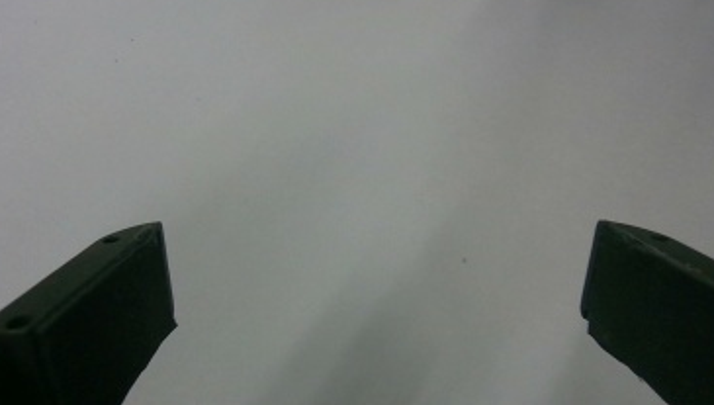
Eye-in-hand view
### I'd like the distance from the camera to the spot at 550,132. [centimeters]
19.0 cm

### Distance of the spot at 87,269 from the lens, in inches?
2.7 in

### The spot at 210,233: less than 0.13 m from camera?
No

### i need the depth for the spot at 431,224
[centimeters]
16.8 cm

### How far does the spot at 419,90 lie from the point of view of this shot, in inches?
8.0 in

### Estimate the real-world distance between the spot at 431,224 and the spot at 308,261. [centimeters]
5.0 cm

